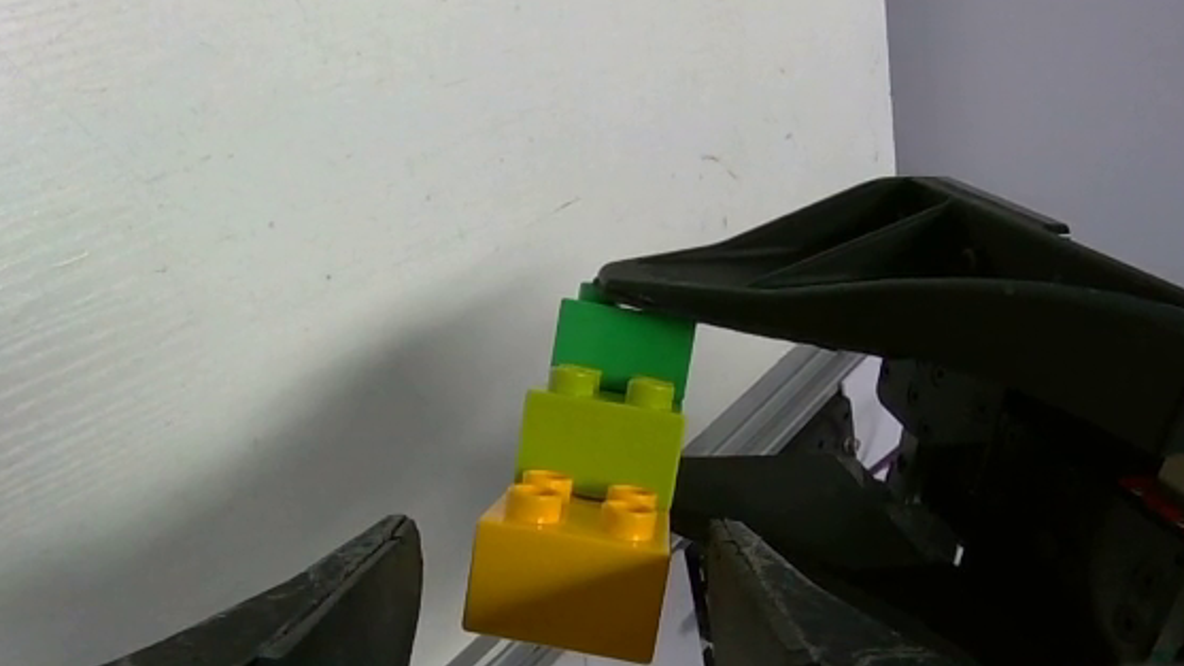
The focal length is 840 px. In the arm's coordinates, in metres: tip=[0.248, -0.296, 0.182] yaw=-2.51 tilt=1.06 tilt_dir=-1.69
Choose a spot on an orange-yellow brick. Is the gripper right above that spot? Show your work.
Orange-yellow brick: pixel (577, 567)
Spot straight below the gripper: (562, 538)
Error right in the picture ~ -0.011 m
Error up in the picture ~ 0.000 m
Picture right, in the arm's axes = (cos(yaw), sin(yaw)) = (cos(-2.51), sin(-2.51)) = (-0.807, -0.590)
Picture up, in the arm's axes = (-sin(yaw), cos(yaw)) = (0.590, -0.807)
Move = error right * picture right + error up * picture up = -0.011 * (-0.807, -0.590) + 0.000 * (0.590, -0.807) = (0.009, 0.006) m
Target = tip + move = (0.248, -0.296) + (0.009, 0.006) = (0.257, -0.290) m
Length of the move = sqrt(0.009**2 + 0.006**2) = 0.011 m
Lined up (within 0.02 m)? 0.011 < 0.02, so yes
